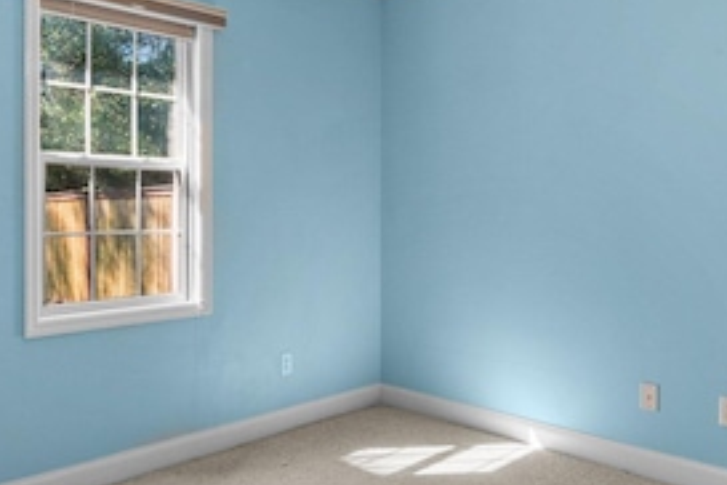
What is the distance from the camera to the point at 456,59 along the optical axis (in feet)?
13.6

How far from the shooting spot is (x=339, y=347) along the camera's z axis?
437 centimetres

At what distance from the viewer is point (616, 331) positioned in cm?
360

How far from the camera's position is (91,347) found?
10.6 feet

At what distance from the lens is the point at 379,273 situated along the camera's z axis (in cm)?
459

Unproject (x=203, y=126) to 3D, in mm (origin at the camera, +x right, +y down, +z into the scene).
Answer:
(-797, -578, 3612)

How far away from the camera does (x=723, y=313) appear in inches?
129

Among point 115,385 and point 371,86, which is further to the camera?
point 371,86

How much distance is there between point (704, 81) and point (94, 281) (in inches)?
111

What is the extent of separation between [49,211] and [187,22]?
43.5 inches

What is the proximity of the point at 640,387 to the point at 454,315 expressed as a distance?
3.53 ft

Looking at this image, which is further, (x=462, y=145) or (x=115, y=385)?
(x=462, y=145)

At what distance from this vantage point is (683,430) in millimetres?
3405

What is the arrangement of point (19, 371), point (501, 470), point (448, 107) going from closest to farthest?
point (19, 371) → point (501, 470) → point (448, 107)

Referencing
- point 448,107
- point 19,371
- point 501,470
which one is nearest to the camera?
point 19,371

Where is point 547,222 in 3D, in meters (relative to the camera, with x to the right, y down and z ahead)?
(0.92, -0.11, 3.83)

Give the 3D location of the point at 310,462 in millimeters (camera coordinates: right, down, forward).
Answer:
(-265, 1036, 3590)

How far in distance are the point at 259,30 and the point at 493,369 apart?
7.17ft

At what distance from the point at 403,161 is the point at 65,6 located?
211 centimetres

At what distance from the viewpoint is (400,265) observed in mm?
4501

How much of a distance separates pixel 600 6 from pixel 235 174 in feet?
6.41

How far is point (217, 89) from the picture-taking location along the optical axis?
12.0ft
